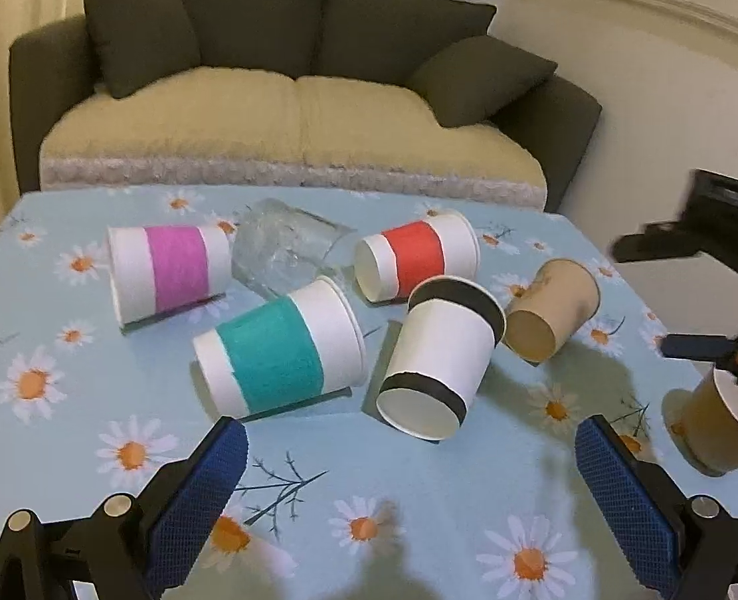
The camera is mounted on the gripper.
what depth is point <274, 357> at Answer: 21.8 cm
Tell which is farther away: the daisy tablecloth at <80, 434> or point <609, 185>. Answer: point <609, 185>
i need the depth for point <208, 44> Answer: 92.3 cm
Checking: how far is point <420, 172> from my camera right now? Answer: 80.3 cm
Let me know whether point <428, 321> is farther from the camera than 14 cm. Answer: yes
